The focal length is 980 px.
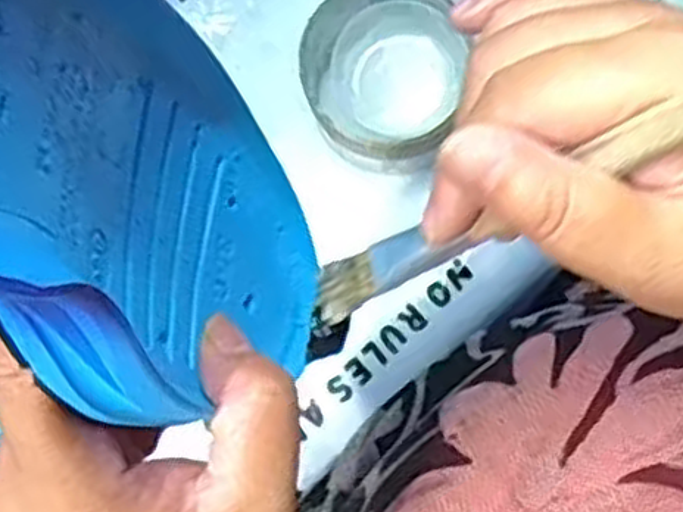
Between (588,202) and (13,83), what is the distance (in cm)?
12.2

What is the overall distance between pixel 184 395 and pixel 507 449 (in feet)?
0.404

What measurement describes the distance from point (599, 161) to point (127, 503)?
140mm

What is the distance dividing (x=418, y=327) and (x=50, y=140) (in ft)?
1.015

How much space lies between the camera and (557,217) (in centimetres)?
22.0

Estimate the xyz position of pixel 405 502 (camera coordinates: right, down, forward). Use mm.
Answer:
(23, 87, 346)

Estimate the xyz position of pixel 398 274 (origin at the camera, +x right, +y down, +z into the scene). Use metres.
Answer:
(0.016, 0.005, 0.284)

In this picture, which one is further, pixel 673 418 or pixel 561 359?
pixel 561 359

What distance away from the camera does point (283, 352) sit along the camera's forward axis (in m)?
0.311

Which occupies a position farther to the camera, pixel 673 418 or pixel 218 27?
pixel 218 27

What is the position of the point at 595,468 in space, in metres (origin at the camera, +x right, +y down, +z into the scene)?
(0.080, 0.067, 0.304)

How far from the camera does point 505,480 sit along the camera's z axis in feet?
1.053

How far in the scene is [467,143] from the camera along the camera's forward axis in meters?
0.221

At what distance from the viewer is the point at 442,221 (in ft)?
0.817

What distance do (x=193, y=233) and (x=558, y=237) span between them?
0.335 ft

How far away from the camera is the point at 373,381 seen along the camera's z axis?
485 mm

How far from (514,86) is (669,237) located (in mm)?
51

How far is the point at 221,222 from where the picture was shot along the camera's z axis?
0.285 metres

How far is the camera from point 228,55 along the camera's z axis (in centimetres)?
51.7

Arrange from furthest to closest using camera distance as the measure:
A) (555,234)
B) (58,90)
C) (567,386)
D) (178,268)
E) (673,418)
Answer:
1. (567,386)
2. (673,418)
3. (178,268)
4. (555,234)
5. (58,90)

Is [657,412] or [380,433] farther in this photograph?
[380,433]

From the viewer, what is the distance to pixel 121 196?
0.235 meters

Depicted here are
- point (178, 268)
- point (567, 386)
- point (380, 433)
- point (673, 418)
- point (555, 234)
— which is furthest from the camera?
point (380, 433)
